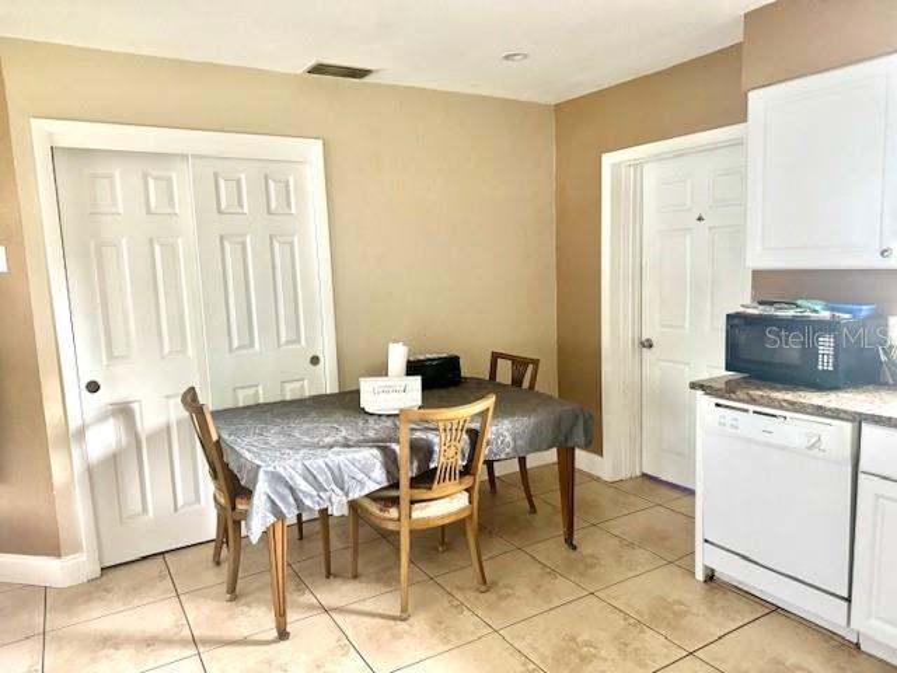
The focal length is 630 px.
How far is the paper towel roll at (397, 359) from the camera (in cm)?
306.2
